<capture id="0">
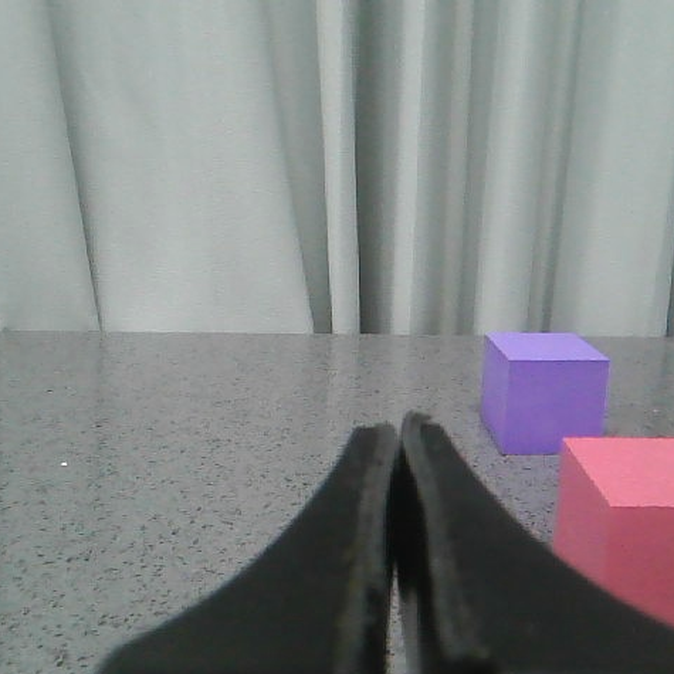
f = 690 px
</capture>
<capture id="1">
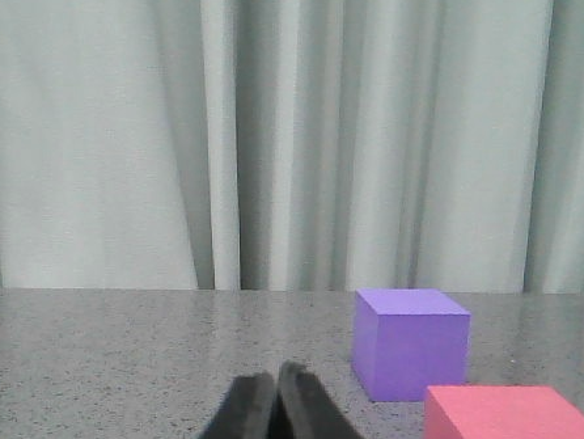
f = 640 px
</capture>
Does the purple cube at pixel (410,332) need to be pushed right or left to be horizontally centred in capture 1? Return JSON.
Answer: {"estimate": "left"}
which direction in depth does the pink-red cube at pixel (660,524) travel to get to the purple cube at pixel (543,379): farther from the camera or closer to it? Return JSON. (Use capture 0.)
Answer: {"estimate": "farther"}
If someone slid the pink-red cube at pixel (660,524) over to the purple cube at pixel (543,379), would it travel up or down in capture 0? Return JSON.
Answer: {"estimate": "up"}
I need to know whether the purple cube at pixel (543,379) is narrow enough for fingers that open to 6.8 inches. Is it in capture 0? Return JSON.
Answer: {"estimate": true}
